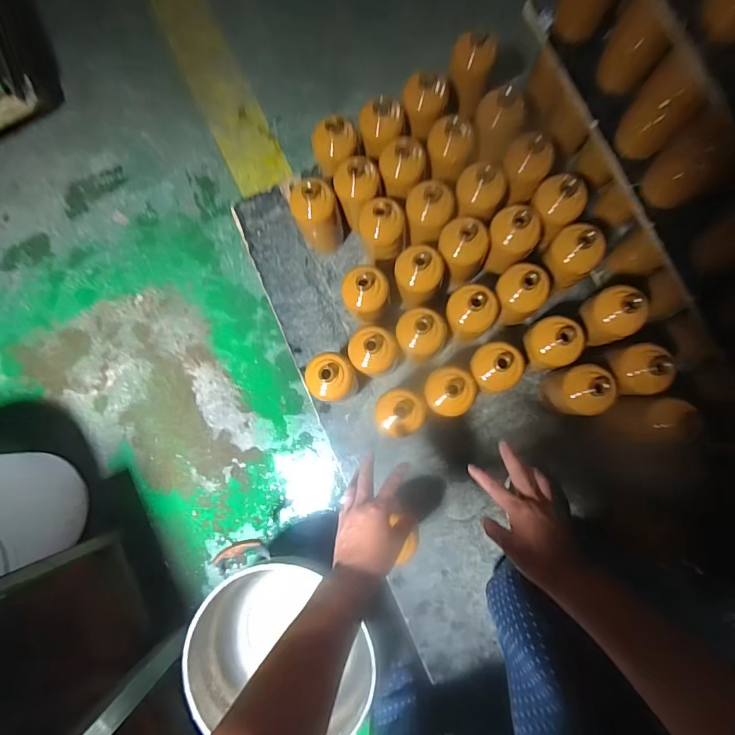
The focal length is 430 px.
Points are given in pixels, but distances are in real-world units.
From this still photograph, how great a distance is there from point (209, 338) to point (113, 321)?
0.240 m

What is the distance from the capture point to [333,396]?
2.355ft

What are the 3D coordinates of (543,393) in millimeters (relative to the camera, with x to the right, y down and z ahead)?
(320, 47, 781)

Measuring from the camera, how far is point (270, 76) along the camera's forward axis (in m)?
1.041

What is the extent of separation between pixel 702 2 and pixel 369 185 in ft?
1.506

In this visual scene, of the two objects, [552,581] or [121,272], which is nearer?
[552,581]

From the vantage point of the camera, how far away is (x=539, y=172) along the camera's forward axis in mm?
723

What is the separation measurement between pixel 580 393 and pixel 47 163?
4.233ft

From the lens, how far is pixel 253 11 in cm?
104.0

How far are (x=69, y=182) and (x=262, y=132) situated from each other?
489mm

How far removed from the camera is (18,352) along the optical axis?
103.6 cm

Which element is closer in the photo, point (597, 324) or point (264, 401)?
point (597, 324)

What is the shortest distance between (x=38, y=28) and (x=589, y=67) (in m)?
1.285

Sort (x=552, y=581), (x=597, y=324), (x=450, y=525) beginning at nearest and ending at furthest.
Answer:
(x=552, y=581), (x=597, y=324), (x=450, y=525)

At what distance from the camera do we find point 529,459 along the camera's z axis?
82.3 centimetres

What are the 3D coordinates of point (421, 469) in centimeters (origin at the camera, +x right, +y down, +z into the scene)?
(10.5, 19.8, 83.4)

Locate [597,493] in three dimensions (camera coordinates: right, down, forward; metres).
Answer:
(0.414, 0.226, 0.771)

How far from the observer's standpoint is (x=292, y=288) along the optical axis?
893mm

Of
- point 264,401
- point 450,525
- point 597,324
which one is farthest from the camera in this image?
point 264,401

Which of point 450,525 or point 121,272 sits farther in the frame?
point 121,272

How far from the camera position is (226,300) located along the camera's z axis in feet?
3.330

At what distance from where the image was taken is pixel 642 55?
1.973ft

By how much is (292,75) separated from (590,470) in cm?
109.4
